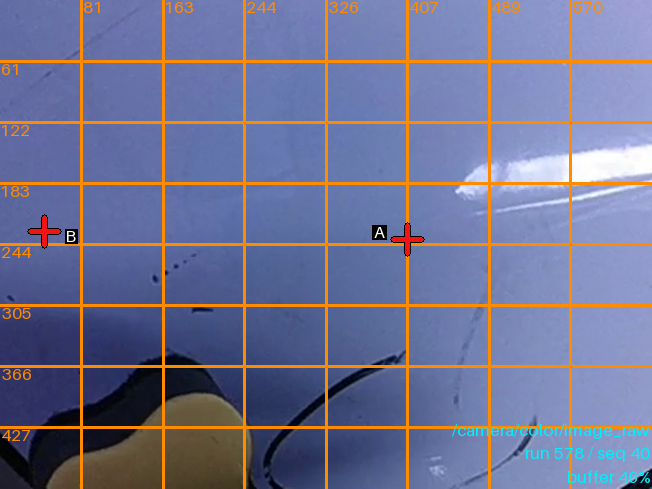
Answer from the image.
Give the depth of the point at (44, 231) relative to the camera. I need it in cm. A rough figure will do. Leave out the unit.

11

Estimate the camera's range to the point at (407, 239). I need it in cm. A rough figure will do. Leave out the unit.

11

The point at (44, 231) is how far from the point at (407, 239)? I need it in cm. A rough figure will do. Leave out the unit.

8

